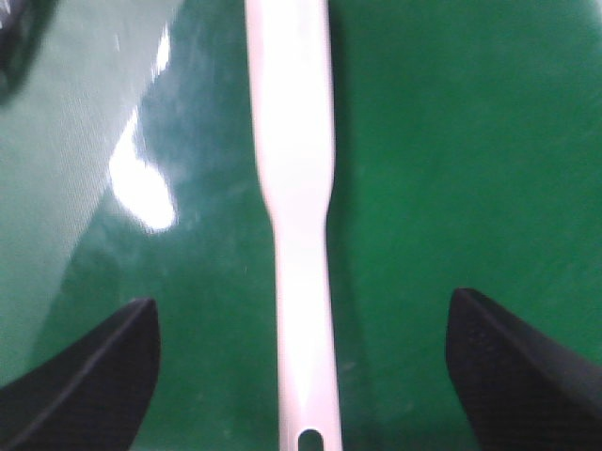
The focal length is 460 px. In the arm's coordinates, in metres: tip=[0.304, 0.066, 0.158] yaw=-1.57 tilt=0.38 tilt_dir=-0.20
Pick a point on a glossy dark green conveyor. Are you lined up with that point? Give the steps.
Glossy dark green conveyor: pixel (468, 176)
Going straight down, the gripper lands at: (284, 278)
Offset right in the picture ~ 0.115 m
Offset up in the picture ~ 0.054 m
Picture right, in the arm's axes = (cos(yaw), sin(yaw)) = (cos(-1.57), sin(-1.57)) = (0.001, -1.000)
Picture up, in the arm's axes = (-sin(yaw), cos(yaw)) = (1.000, 0.001)
Move = offset right * picture right + offset up * picture up = 0.115 * (0.001, -1.000) + 0.054 * (1.000, 0.001) = (0.054, -0.115) m
Goal = tip + move = (0.304, 0.066) + (0.054, -0.115) = (0.358, -0.049) m
Length of the move = sqrt(0.054**2 + (-0.115)**2) = 0.127 m
Lined up (within 0.02 m)? 0.127 >= 0.02, so no
